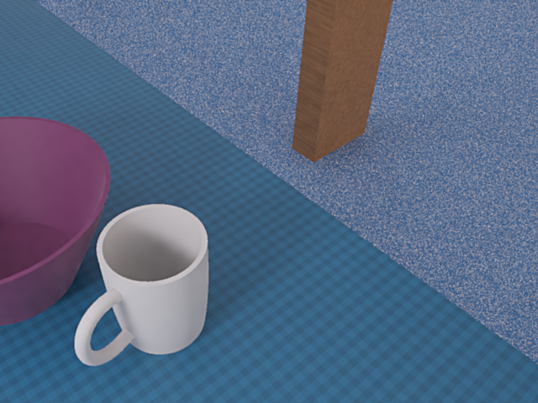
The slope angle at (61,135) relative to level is 69°.
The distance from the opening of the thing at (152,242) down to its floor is 0.083 meters.
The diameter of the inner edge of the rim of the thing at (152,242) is 0.070 meters.
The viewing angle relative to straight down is 47°.
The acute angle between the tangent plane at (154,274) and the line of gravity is 6°.
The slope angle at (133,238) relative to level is 89°.
